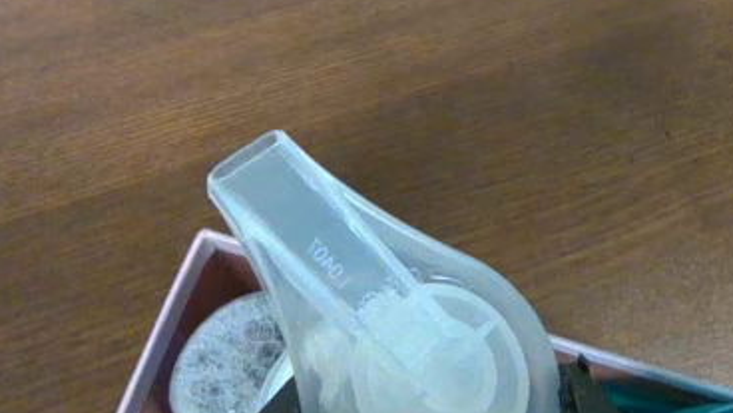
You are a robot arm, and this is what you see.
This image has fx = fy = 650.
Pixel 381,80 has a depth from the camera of 29 cm.
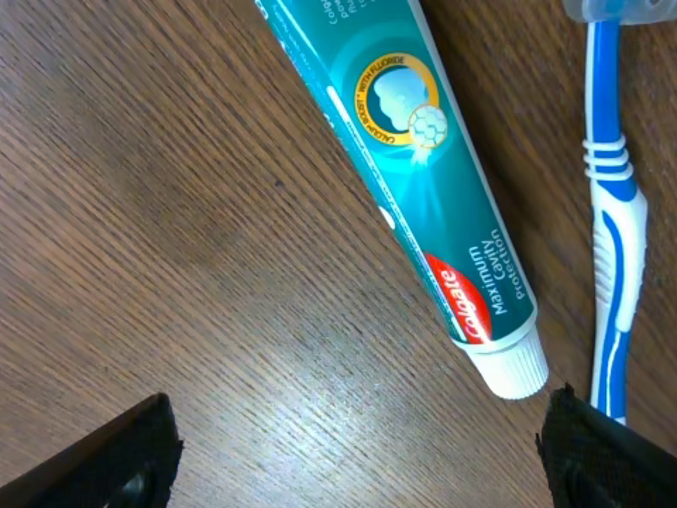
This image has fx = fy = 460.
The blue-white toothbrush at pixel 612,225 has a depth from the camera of 10 cm.
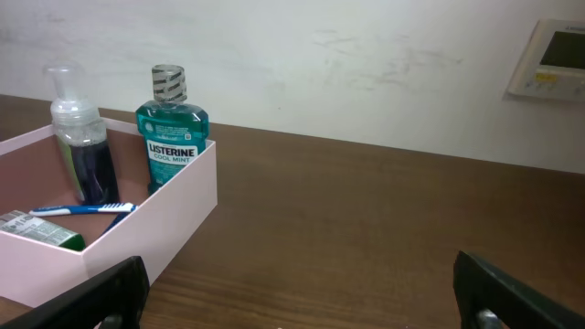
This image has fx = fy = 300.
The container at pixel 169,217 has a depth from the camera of 28 cm.
